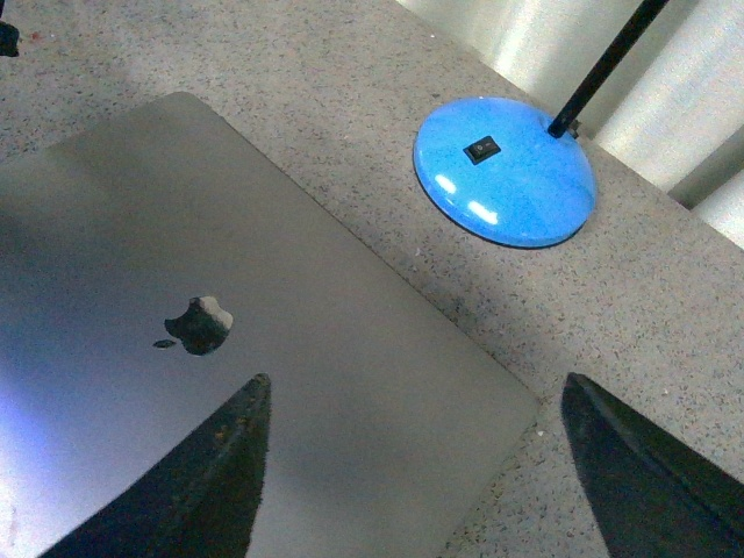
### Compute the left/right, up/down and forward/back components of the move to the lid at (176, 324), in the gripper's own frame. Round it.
Left 11 cm / down 6 cm / forward 11 cm

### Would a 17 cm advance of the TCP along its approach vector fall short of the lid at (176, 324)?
No

